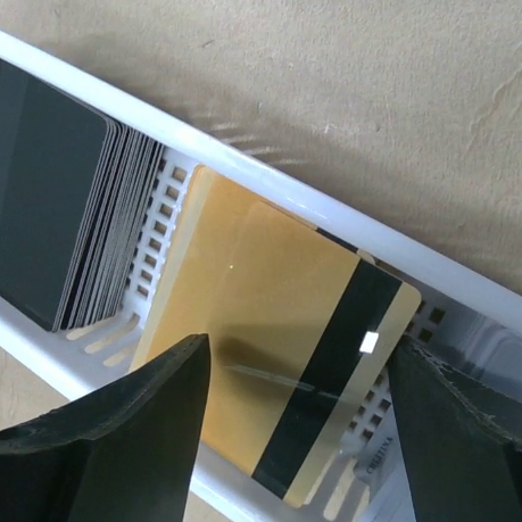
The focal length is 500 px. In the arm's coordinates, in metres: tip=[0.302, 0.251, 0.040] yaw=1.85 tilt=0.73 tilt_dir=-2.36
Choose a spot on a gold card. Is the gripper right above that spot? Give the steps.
Gold card: at (303, 313)
Spot straight below the gripper: (297, 351)
Gap right in the picture ≈ 0.003 m
Gap up in the picture ≈ 0.013 m
Picture right, in the arm's axes = (cos(yaw), sin(yaw)) = (cos(1.85), sin(1.85)) = (-0.276, 0.961)
Picture up, in the arm's axes = (-sin(yaw), cos(yaw)) = (-0.961, -0.276)
Move = gap right · picture right + gap up · picture up = 0.003 · (-0.276, 0.961) + 0.013 · (-0.961, -0.276) = (-0.013, -0.001) m
Goal = tip + move = (0.302, 0.251) + (-0.013, -0.001) = (0.289, 0.250) m
Distance to move = √((-0.013)² + (-0.001)²) = 0.013 m
Lined up (within 0.02 m)? 0.013 < 0.02, so yes
